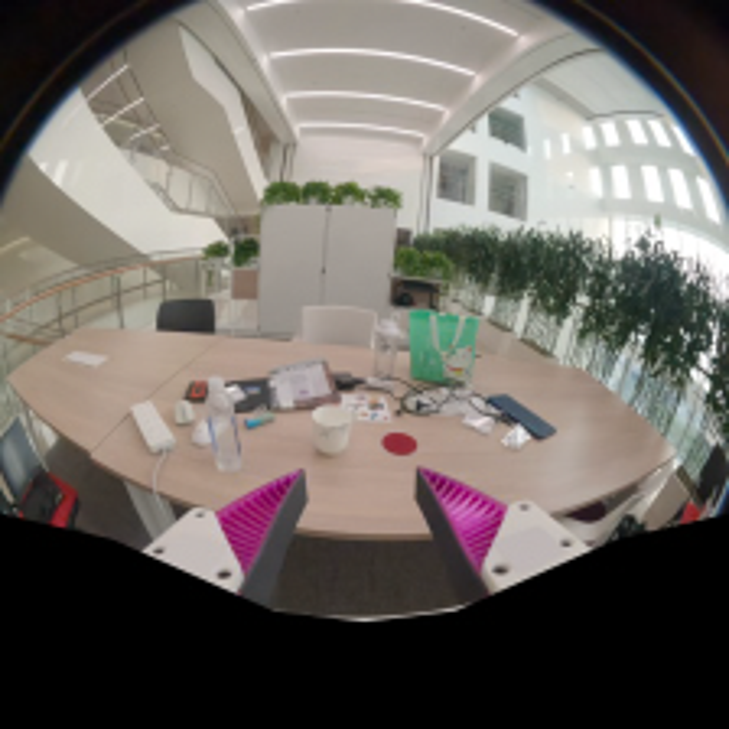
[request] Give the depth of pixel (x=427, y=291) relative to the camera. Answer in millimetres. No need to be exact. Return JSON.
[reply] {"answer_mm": 3694}
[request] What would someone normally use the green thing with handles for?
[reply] Carrying things
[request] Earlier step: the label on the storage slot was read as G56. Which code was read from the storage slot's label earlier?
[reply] The storage slot's label was read as G56.
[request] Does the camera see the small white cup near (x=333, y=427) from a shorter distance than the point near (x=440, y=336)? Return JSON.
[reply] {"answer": true}
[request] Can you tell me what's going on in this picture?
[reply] A gripper with two magenta-lined fingers faces a cluttered light wood table holding a white cup, a clear bottle, a red disc and a green bag, in a bright atrium with lots of plants.
